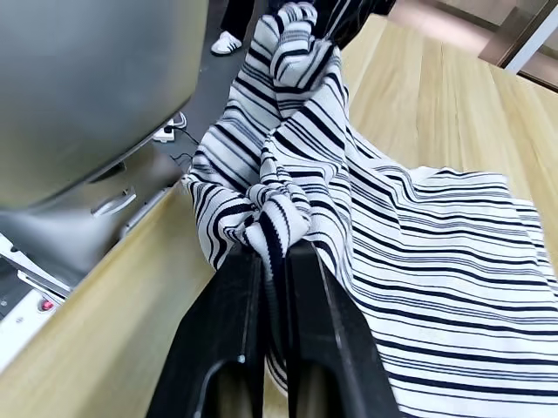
(1) How far does the camera sit from the surface at x=98, y=53?
A) 13.5 centimetres B) 9.4 centimetres C) 6.5 centimetres
Solution: B) 9.4 centimetres
(2) What's the camera depth reading for the surface at x=384, y=301?
A) 24.8 centimetres B) 16.3 centimetres
Solution: B) 16.3 centimetres
(3) Compared with the surface at x=137, y=239, is the surface at x=383, y=99 farther from the camera?
A) Yes B) No
Solution: A) Yes
(4) distance from camera to the surface at x=47, y=12?
A) 7.3 centimetres B) 3.8 centimetres C) 2.0 centimetres D) 13.8 centimetres
Solution: A) 7.3 centimetres
(5) please estimate depth for the surface at x=125, y=318
A) 13.3 centimetres B) 3.0 centimetres C) 6.3 centimetres
Solution: A) 13.3 centimetres
(6) So how far away from us is the surface at x=294, y=50 in this picture?
A) 27.1 centimetres B) 14.6 centimetres
Solution: B) 14.6 centimetres
(7) What's the 3D distance the surface at x=384, y=301 to the surface at x=125, y=318?
A) 14.5 centimetres B) 31.1 centimetres
Solution: A) 14.5 centimetres
